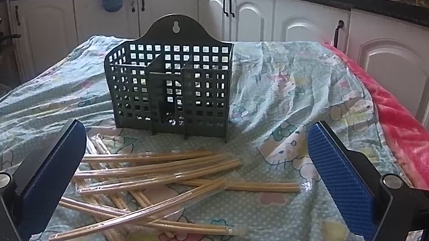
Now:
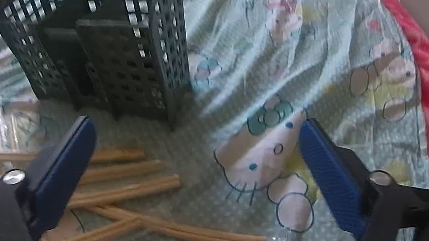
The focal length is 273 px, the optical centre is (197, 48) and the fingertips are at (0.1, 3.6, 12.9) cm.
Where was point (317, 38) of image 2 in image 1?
[306, 94]
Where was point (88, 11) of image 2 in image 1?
[165, 68]
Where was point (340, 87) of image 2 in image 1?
[324, 115]
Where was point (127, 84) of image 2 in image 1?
[202, 110]
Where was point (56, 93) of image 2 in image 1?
[138, 121]
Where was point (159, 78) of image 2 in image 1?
[225, 104]
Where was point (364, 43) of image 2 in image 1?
[338, 94]
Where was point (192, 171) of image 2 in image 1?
[245, 158]
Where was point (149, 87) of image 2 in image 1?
[217, 112]
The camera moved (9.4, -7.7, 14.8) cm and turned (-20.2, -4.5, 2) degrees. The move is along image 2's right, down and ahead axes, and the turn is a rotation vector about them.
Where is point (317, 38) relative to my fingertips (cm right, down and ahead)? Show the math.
In image 1: (306, 94)
Lens distortion: too large to triangulate
Estimated depth ≈ 31.5 cm
Right of the camera ≈ 14.8 cm
Down from the camera ≈ -1.2 cm
From the fingertips = (right, down, depth) - fingertips = (14.8, -1.2, 31.5) - (0.1, 3.6, 12.9) = (14.7, -4.8, 18.6) cm
Would closing now pinch that exact spot? no
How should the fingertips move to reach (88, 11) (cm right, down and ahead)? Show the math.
In image 1: (165, 68)
Lens distortion: too large to triangulate
Estimated depth ≈ 26.6 cm
Right of the camera ≈ -11.3 cm
Down from the camera ≈ -3.8 cm
From the fingertips = (right, down, depth) - fingertips = (-11.3, -3.8, 26.6) - (0.1, 3.6, 12.9) = (-11.4, -7.4, 13.7) cm
Would closing now pinch that exact spot? no
